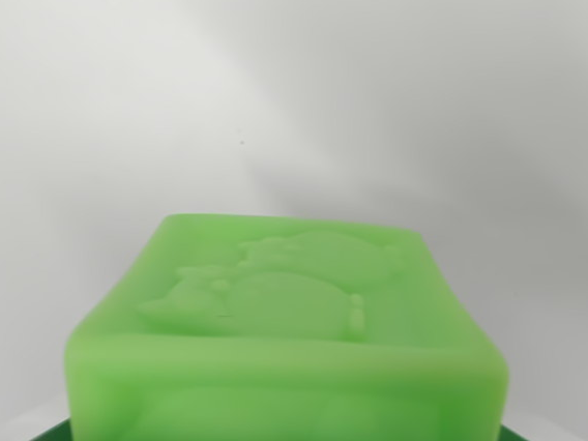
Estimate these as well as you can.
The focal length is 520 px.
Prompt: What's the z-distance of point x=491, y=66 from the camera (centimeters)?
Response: around 15.9cm

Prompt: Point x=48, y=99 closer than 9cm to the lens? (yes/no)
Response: no

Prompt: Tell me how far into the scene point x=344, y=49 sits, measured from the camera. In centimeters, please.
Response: around 15.8cm

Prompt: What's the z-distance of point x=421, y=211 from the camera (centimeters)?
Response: around 17.2cm

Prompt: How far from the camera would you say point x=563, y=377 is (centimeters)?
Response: around 19.0cm

